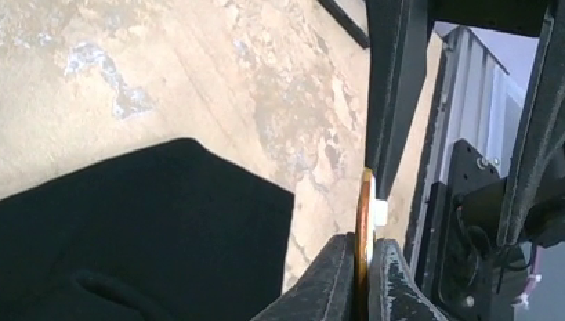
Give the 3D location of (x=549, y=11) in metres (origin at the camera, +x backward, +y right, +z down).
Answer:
(-0.139, 0.067, -0.037)

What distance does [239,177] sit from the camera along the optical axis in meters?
0.425

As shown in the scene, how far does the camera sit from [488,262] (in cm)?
54.5

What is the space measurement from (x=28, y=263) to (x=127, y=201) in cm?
6.7

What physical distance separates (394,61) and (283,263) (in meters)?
0.281

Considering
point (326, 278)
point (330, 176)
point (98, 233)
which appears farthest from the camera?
point (330, 176)

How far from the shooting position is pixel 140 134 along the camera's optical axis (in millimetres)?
396

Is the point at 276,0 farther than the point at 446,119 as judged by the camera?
No

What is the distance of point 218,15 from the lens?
19.01 inches

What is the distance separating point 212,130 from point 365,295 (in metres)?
0.331

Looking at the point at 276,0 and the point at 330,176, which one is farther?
the point at 276,0

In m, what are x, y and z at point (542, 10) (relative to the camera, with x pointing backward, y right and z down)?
(-0.144, 0.067, -0.039)

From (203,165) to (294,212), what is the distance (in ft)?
0.262

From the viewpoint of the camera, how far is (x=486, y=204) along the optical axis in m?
0.526

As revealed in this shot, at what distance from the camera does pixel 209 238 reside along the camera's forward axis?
1.280 ft

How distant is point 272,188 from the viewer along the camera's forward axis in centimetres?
44.1

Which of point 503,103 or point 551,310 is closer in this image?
point 551,310

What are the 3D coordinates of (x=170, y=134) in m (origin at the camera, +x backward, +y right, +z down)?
(-0.410, -0.071, -0.017)

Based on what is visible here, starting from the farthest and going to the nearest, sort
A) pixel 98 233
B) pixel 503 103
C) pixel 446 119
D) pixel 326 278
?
pixel 503 103
pixel 446 119
pixel 98 233
pixel 326 278

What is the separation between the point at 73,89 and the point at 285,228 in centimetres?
16.2

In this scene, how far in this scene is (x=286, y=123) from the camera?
48.0cm

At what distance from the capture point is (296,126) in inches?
19.14

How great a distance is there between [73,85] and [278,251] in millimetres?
165
